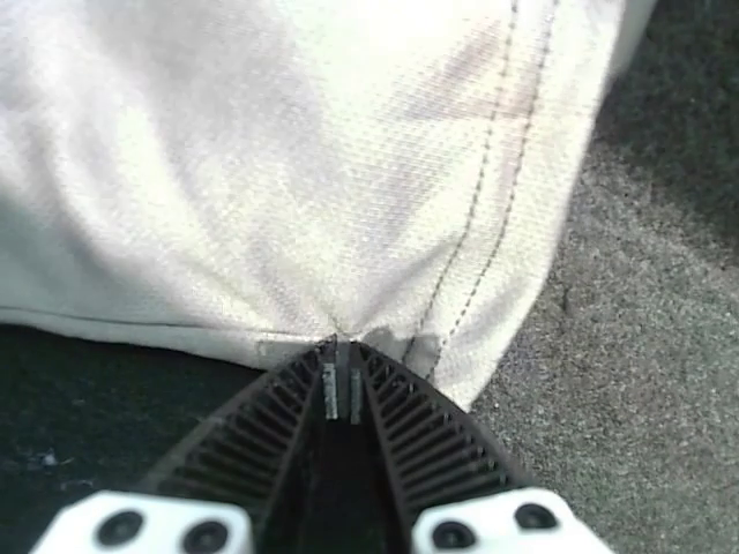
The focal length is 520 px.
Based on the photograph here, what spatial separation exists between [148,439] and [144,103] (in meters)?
0.087

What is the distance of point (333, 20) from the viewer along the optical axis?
0.377 ft

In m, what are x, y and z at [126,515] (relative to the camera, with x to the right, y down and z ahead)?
(-0.034, 0.035, 0.075)

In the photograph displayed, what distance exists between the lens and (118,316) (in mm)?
130

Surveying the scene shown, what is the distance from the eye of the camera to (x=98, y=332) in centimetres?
13.2

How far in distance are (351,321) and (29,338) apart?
0.084 meters

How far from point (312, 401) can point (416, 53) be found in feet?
0.258

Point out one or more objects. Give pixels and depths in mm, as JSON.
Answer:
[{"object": "grey shirt", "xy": [300, 150], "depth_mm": 121}]

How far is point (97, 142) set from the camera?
0.123 meters

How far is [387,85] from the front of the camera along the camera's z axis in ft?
0.384

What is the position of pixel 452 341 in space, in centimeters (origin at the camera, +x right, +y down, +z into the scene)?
(2.1, 1.7, 12.8)

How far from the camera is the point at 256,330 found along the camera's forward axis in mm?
130

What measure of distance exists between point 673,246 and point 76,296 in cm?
14.8

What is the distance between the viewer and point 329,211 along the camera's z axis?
12.3 cm

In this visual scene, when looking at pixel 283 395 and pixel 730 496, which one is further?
pixel 730 496

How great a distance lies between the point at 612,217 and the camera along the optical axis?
13.0 cm
